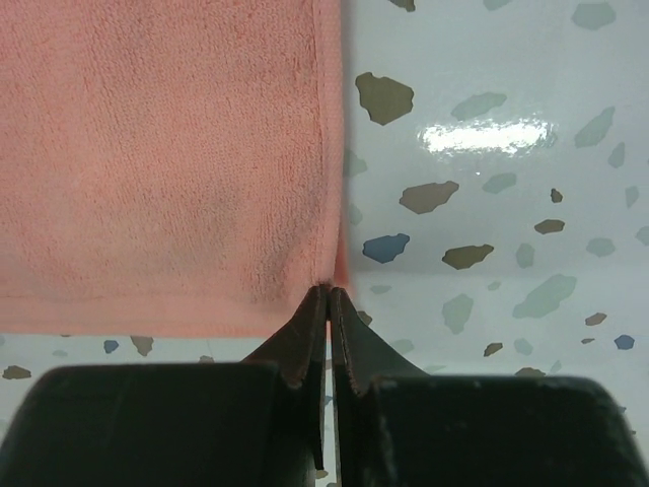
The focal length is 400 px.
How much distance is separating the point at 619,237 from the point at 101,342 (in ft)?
0.777

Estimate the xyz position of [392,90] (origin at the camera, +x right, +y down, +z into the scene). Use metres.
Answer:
(0.019, -0.051, 0.128)

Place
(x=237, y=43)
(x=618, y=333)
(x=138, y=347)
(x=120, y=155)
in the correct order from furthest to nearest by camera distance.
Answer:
(x=138, y=347), (x=618, y=333), (x=120, y=155), (x=237, y=43)

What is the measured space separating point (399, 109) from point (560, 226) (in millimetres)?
76

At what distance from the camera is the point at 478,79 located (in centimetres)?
12.4

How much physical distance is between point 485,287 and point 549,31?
9.4 cm

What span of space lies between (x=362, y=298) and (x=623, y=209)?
103mm

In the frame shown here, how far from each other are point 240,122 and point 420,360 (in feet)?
0.436

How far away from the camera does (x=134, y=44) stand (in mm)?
123

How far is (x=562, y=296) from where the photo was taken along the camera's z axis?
0.164 metres

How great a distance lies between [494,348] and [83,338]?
0.202 metres

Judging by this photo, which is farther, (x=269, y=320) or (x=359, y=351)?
(x=269, y=320)

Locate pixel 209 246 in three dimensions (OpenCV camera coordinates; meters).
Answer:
(-0.049, -0.001, 0.159)

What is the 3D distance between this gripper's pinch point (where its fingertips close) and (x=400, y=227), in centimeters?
3.8

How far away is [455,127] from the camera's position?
132 mm

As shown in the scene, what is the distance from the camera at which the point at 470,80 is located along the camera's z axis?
124 mm

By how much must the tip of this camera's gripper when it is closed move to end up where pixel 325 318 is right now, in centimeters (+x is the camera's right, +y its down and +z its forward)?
(-0.1, 0.2, -3.4)

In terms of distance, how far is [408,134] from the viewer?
135 millimetres

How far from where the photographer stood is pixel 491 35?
4.62 inches

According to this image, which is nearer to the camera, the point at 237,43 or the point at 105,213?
the point at 237,43

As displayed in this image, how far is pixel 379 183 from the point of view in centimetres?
14.5

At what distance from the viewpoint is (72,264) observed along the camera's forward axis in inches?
6.64

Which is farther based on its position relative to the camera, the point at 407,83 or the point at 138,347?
the point at 138,347

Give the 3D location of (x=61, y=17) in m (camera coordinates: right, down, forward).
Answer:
(-0.084, -0.072, 0.122)

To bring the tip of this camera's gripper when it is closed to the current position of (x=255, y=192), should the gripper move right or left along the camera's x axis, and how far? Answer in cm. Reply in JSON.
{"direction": "left", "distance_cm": 2.7}

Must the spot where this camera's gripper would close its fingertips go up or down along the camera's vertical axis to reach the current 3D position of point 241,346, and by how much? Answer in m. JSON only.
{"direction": "down", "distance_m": 0.029}

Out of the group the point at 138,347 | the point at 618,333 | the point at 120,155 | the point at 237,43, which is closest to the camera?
the point at 237,43
